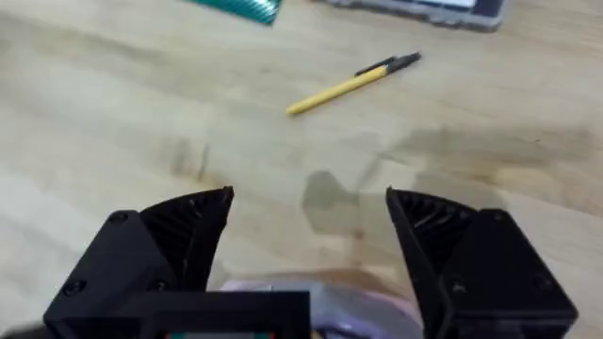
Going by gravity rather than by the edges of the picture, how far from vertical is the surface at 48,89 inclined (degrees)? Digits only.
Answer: 90
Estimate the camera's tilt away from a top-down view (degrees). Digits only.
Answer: 18
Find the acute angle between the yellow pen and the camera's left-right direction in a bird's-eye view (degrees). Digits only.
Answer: 20
